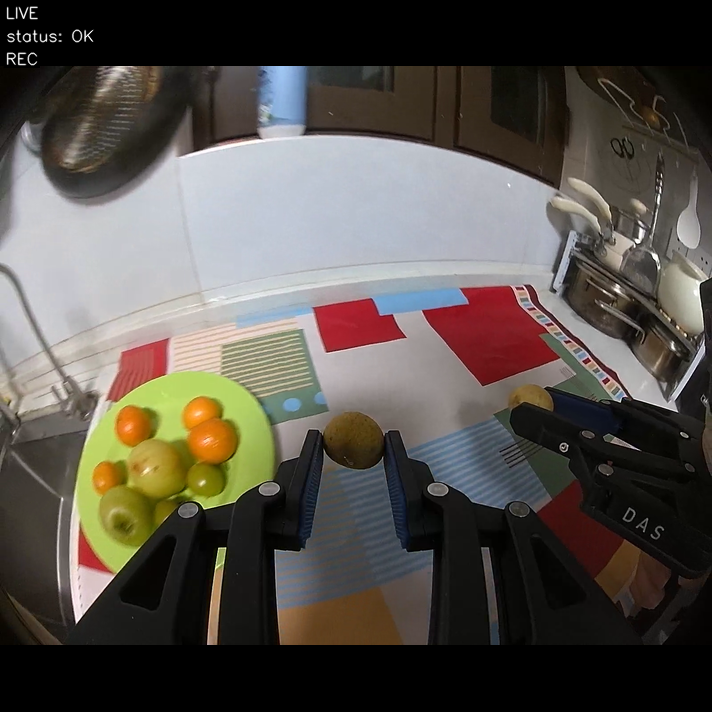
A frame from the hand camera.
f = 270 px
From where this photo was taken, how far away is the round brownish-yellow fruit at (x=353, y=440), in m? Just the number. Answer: 0.113
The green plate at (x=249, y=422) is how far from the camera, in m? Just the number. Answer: 0.224
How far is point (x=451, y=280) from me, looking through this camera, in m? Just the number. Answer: 0.419
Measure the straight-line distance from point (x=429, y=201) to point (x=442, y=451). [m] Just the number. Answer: 0.337
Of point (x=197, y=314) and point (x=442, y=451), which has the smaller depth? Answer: point (x=442, y=451)
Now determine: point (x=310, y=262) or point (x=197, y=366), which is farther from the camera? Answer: point (x=310, y=262)
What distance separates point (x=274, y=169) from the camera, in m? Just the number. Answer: 0.249
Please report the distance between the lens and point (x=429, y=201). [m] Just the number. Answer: 0.334
